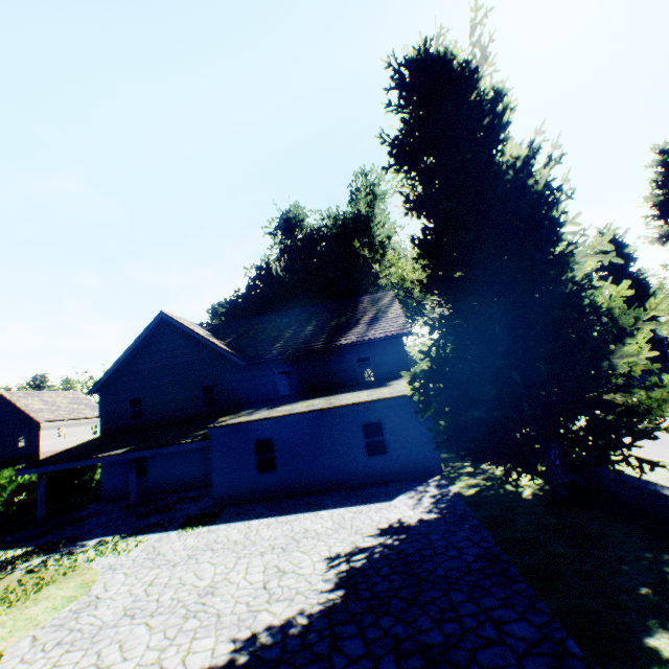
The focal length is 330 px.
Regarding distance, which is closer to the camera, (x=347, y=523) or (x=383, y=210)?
(x=347, y=523)

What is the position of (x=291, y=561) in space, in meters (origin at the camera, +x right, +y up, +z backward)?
(-1.07, -5.61, -8.25)

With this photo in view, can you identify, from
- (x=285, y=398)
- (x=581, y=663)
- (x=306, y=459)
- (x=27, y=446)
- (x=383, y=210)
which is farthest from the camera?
(x=27, y=446)

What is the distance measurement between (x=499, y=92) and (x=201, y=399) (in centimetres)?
2090

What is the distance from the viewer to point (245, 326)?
2588 cm

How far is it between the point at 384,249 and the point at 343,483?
24.4m

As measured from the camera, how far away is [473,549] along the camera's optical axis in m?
7.38

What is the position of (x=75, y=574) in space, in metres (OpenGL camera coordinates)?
(-7.55, -7.00, -9.76)

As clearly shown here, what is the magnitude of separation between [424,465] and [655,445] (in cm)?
873

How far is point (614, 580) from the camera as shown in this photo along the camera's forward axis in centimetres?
559

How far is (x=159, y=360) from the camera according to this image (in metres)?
22.1

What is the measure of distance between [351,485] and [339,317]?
1213 cm

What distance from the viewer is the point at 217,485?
50.0 feet

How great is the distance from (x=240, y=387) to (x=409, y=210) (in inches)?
594

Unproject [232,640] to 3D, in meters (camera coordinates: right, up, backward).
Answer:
(-1.74, -5.21, -5.70)

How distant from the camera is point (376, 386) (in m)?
17.9

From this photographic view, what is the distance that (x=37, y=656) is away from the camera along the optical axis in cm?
614

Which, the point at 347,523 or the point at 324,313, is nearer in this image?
the point at 347,523

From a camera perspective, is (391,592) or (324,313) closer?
(391,592)

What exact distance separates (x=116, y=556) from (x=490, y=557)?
36.4ft

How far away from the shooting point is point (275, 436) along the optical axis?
15273 millimetres

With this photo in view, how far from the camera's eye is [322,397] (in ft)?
57.4

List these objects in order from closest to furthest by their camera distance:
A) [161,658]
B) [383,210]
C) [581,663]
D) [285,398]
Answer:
[581,663]
[161,658]
[285,398]
[383,210]
